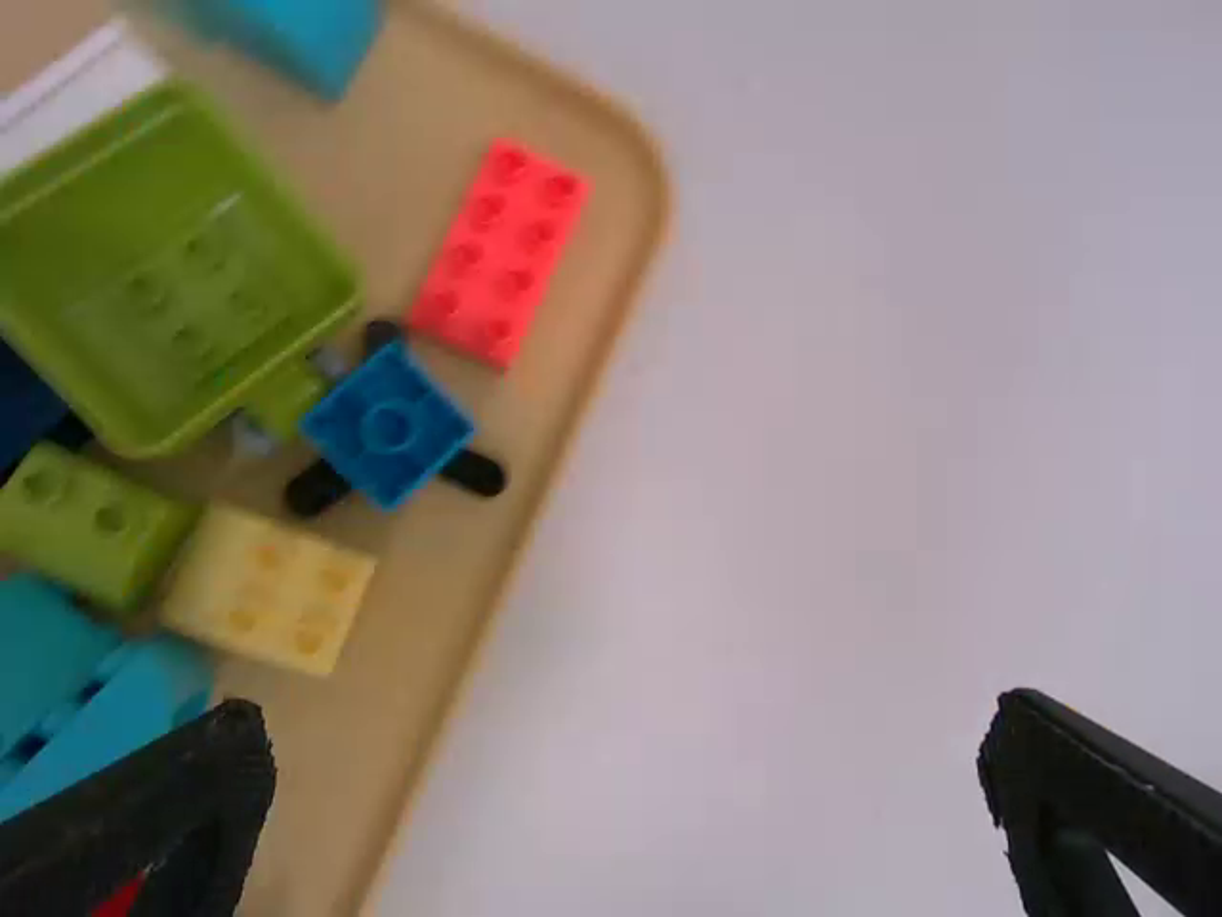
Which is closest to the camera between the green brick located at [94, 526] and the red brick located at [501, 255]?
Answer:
The green brick.
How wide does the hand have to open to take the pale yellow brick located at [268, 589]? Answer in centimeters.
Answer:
4.5 centimetres.
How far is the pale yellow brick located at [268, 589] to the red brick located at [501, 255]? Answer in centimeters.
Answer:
11.0 centimetres.
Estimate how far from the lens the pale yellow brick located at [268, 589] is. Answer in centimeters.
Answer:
18.5 centimetres.
